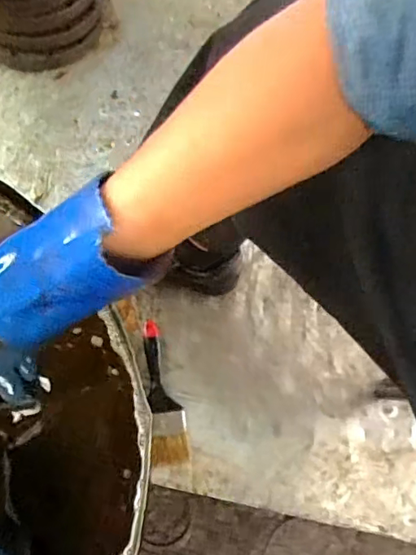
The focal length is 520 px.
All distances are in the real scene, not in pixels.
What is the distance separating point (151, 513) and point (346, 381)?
0.348 metres

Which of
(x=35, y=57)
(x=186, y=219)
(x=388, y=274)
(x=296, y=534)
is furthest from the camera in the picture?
(x=35, y=57)

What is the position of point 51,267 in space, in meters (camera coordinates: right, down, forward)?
(-0.089, -0.006, 0.290)

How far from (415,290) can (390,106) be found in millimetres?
246

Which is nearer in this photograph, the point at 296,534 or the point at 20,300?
the point at 20,300

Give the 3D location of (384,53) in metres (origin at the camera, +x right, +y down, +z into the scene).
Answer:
(0.085, -0.109, 0.256)

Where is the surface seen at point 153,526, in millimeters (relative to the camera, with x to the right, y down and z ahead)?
(-77, 340, 736)

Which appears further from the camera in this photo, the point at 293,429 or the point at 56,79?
the point at 56,79

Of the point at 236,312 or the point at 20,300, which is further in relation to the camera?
the point at 236,312

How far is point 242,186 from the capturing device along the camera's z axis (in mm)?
327

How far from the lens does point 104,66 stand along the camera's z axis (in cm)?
107.3

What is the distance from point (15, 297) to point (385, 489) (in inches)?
26.54

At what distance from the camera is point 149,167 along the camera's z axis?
30.7cm

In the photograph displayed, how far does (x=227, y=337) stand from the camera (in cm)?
83.9

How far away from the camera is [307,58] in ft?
0.909

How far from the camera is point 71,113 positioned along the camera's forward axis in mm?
980

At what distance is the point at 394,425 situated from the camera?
2.735 ft

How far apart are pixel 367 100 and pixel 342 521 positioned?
0.662m

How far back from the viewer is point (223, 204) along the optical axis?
1.098 ft

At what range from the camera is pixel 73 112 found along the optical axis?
3.226ft

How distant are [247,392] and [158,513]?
21.1 cm

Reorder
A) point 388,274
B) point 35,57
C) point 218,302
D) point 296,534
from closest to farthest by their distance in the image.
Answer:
point 388,274, point 296,534, point 218,302, point 35,57

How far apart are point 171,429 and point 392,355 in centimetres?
36.0
